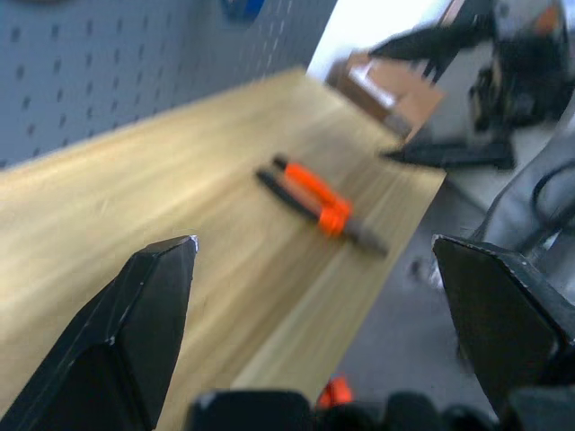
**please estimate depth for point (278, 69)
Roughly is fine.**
Around 20 in.

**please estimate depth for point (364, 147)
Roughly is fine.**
Around 19 in.

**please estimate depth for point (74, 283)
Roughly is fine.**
Around 10 in.

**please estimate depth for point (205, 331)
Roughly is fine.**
Around 10 in.

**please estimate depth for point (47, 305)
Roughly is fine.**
Around 9 in.

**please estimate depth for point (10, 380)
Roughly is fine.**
Around 8 in.

